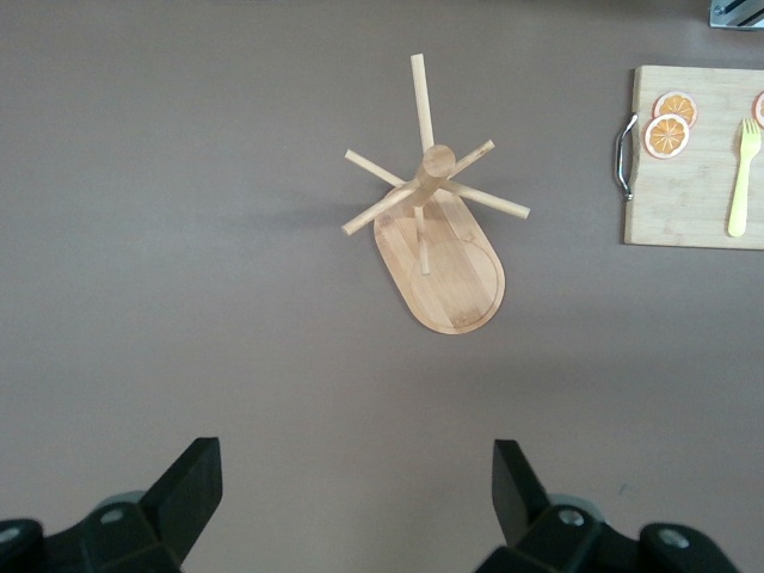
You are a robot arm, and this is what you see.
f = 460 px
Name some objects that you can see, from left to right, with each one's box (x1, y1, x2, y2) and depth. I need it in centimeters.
wooden mug rack: [343, 54, 529, 334]; 62.6 cm
gray metal object: [615, 113, 639, 202]; 63.1 cm
wooden cutting board: [624, 66, 764, 249]; 62.4 cm
orange slice: [643, 113, 690, 159]; 61.3 cm
orange slice: [653, 91, 698, 128]; 61.3 cm
yellow fork: [728, 118, 762, 238]; 61.9 cm

